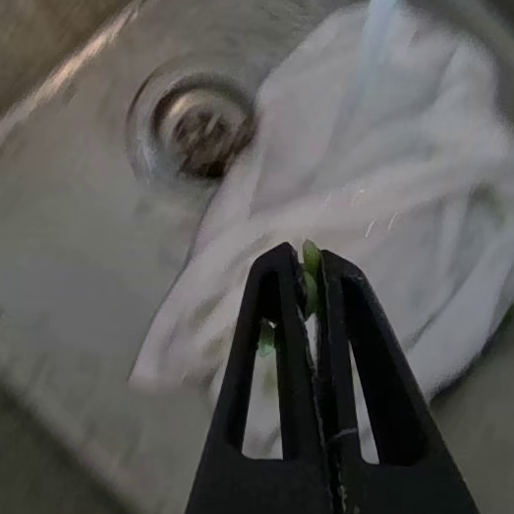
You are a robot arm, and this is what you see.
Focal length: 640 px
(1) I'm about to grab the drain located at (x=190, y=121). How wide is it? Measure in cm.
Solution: 10.3 centimetres.
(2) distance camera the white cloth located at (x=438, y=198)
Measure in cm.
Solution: 50.6 centimetres.
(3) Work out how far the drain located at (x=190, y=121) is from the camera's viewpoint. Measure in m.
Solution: 0.520 metres.
